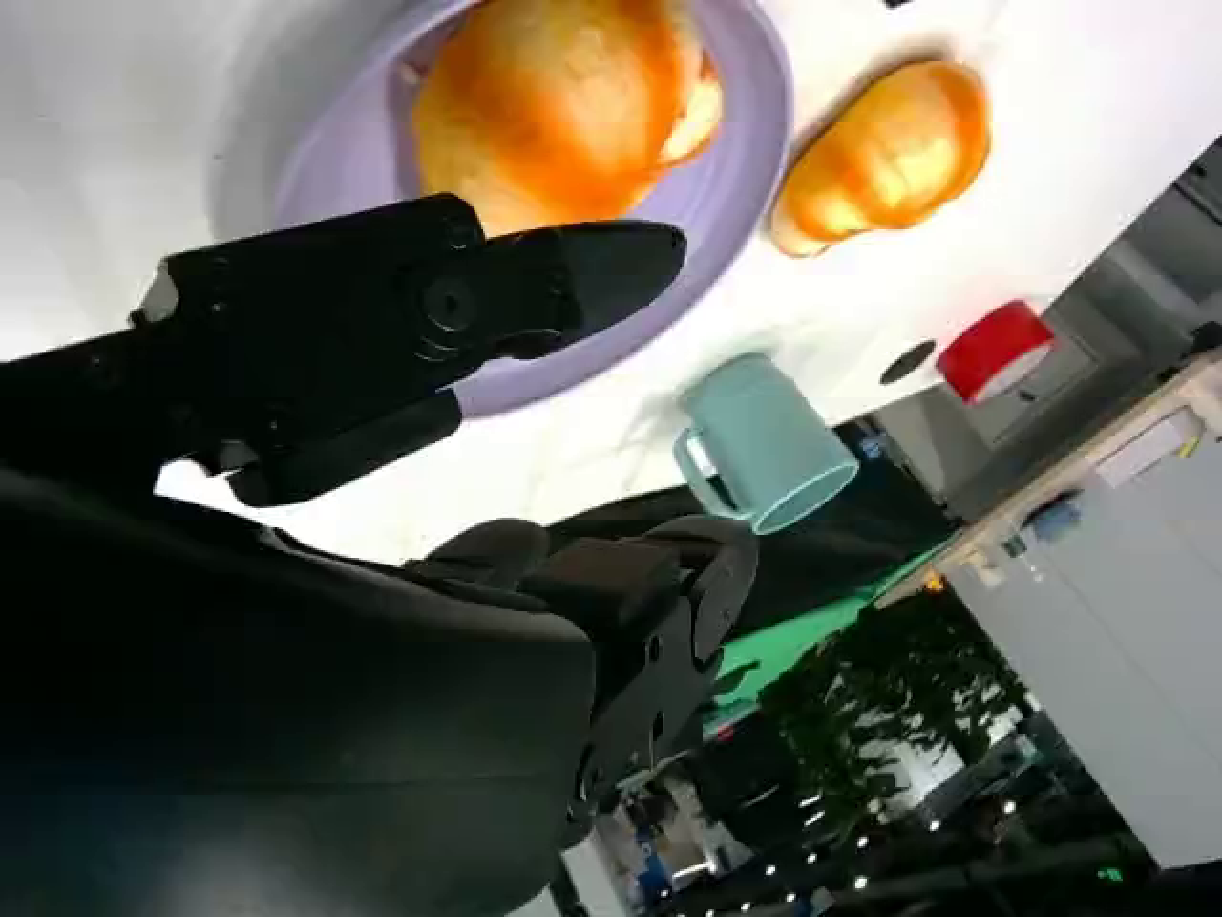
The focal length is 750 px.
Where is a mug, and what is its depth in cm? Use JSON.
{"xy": [783, 463], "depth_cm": 44.3}
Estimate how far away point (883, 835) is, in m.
4.116
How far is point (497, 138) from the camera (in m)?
0.196
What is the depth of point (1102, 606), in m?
2.060
